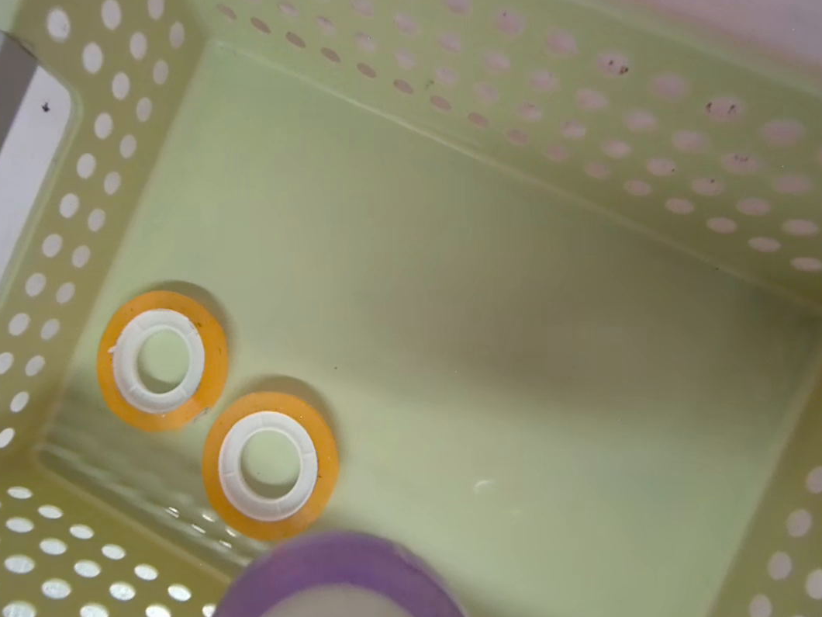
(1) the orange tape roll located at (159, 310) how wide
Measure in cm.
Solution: Around 5.6 centimeters, I'd say.
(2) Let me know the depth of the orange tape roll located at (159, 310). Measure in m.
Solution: Estimated at 0.221 meters.
